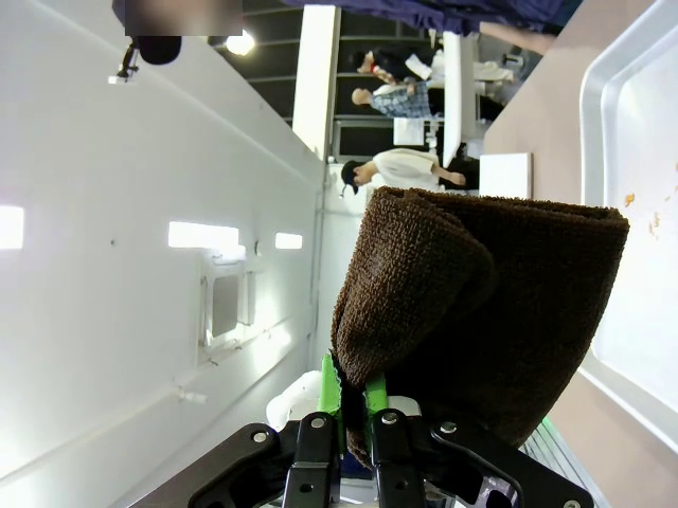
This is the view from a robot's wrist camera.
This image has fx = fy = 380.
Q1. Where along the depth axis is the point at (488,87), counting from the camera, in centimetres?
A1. 406.7cm

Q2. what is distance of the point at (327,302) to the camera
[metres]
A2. 6.219m

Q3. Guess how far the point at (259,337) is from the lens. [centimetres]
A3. 396.1cm

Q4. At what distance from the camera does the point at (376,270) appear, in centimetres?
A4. 12.0cm

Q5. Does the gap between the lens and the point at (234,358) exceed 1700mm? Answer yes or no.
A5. yes

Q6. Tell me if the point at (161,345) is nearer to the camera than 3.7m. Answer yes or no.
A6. yes

